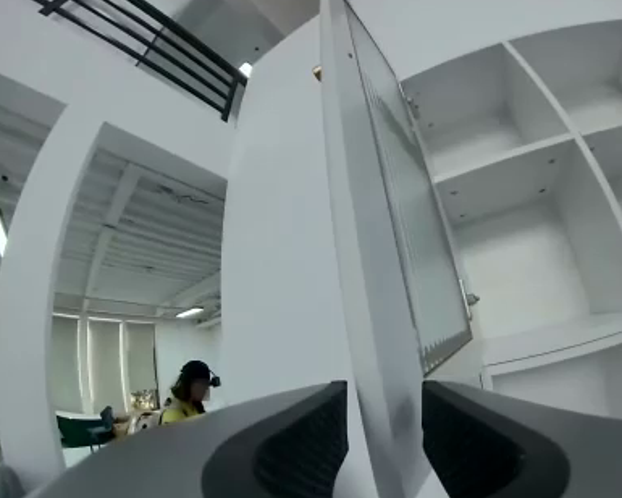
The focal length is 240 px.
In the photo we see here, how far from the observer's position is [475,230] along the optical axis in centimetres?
50.8

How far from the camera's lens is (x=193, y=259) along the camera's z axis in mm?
2845

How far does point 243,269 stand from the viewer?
113.8cm

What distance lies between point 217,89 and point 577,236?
2318mm

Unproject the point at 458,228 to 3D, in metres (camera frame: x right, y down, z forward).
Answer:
(0.365, -0.058, 0.539)

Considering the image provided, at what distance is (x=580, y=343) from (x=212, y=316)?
4671mm

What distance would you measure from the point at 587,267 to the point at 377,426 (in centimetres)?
55.6

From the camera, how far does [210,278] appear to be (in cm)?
334.2

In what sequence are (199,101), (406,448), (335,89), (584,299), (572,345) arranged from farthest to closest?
(199,101), (584,299), (572,345), (335,89), (406,448)

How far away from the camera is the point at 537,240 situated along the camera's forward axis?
0.401 m

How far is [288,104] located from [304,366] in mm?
1263

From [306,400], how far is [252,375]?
39.91 inches

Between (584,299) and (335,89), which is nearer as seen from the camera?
(335,89)

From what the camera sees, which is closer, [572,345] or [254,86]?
[572,345]

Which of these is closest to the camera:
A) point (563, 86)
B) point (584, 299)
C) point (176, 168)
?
point (584, 299)

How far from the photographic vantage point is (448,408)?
0.061m

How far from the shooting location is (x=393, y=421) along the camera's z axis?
85mm

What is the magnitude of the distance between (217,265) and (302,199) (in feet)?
7.909

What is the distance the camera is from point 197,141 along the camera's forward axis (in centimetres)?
137.8

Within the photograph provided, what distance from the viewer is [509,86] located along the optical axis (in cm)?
42.1

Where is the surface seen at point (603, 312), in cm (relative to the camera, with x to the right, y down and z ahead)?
(54.2, 11.5, 23.7)

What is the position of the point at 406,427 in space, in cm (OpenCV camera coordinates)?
(3.8, 8.1, 8.6)

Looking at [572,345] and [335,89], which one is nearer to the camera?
[335,89]
